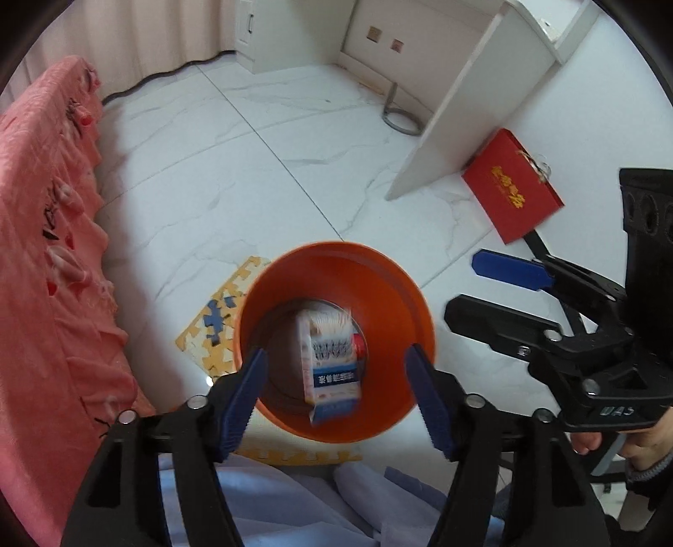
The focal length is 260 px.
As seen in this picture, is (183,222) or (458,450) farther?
(183,222)

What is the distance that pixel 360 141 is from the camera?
0.884 metres

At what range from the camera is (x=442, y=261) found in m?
0.765

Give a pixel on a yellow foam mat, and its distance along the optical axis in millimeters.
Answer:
(215, 333), 545 millimeters

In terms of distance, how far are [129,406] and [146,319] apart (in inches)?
11.38

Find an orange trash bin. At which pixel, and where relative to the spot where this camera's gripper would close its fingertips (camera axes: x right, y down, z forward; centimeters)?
(391,290), offset (7.8, -3.4, 21.3)

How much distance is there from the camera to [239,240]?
0.648 meters

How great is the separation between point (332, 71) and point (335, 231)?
1.137 m

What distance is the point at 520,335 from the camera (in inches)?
3.38

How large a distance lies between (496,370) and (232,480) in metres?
0.786

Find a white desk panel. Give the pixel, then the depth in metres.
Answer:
(467, 101), 0.443 metres

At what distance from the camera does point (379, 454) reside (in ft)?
1.678

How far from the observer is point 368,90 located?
1069mm

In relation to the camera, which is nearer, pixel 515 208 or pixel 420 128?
pixel 515 208

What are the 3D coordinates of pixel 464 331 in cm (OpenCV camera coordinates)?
(5.9, 1.9, 10.5)

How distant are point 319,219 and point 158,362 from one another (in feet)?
1.888

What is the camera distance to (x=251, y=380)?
9.4cm

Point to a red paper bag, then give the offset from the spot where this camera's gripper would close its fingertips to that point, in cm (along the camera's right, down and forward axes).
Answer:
(511, 187), offset (66.2, -41.6, 61.3)

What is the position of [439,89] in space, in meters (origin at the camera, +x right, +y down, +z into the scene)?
(0.486, -0.924, 0.857)

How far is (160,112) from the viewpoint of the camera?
760 mm

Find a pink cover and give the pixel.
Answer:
[46, 235]

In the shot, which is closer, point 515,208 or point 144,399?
point 144,399
